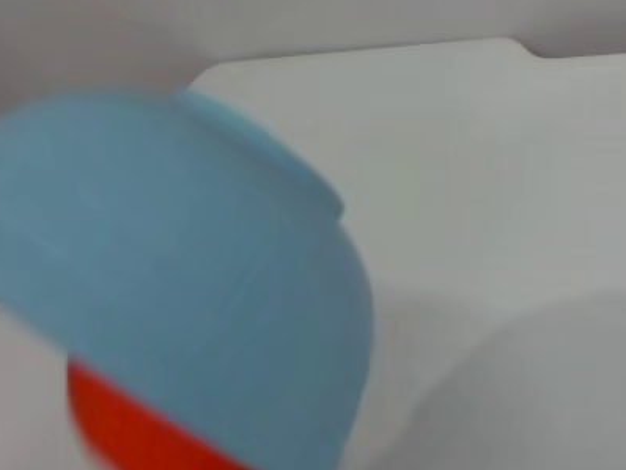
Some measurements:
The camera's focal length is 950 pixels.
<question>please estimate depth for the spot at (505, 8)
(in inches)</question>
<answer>It's 23.1 inches away.</answer>
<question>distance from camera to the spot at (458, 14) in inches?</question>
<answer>Maybe 24.2 inches.</answer>
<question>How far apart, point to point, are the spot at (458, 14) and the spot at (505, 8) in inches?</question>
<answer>Approximately 1.5 inches.</answer>
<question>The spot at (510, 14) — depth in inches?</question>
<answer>Depth: 23.2 inches.</answer>
